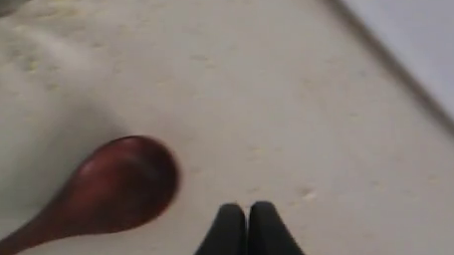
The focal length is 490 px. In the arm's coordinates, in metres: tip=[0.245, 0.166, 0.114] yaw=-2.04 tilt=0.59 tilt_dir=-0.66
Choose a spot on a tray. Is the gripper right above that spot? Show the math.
Tray: pixel (451, 19)
Where the gripper would land: (212, 227)
Error right in the picture ≈ 0.139 m
Error up in the picture ≈ 0.122 m
Picture right, in the arm's axes = (cos(yaw), sin(yaw)) = (cos(-2.04), sin(-2.04)) = (-0.452, -0.892)
Picture up, in the arm's axes = (-sin(yaw), cos(yaw)) = (0.892, -0.452)
Move = error right × picture right + error up × picture up = 0.139 × (-0.452, -0.892) + 0.122 × (0.892, -0.452) = (0.046, -0.179) m
New position = tip + move = (0.245, 0.166) + (0.046, -0.179) = (0.291, -0.013) m
Distance to move = √(0.046² + (-0.179)²) = 0.185 m
Lined up (within 0.02 m)? 0.185 ≥ 0.02, so no
